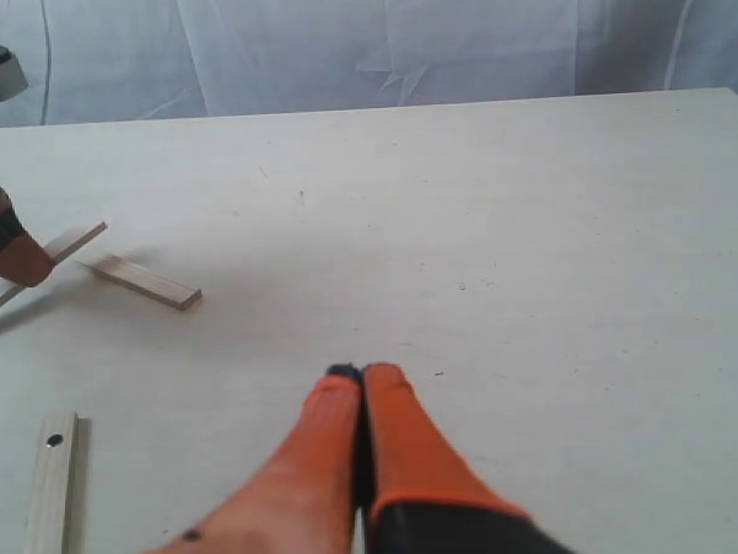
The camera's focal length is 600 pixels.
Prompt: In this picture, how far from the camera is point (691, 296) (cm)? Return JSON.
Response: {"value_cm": 39.0}

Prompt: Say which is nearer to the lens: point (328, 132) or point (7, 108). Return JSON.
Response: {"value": "point (328, 132)"}

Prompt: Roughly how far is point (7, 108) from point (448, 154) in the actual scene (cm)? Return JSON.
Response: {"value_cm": 63.9}

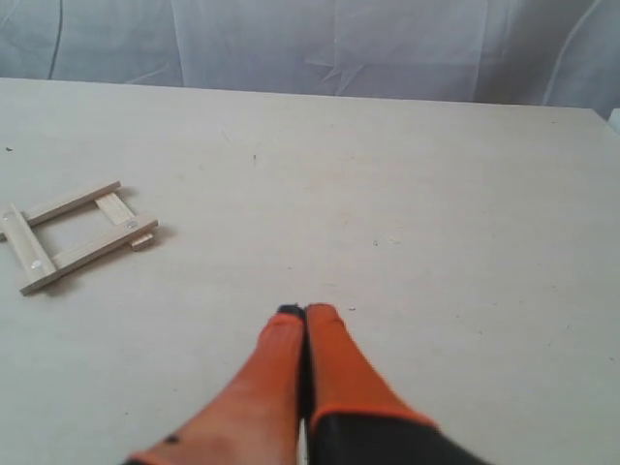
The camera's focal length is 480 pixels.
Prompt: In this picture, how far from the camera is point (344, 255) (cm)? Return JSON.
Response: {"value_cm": 39.8}

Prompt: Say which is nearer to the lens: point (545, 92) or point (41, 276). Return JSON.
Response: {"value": "point (41, 276)"}

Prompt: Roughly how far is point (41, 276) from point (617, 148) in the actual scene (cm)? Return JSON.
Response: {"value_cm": 61.3}

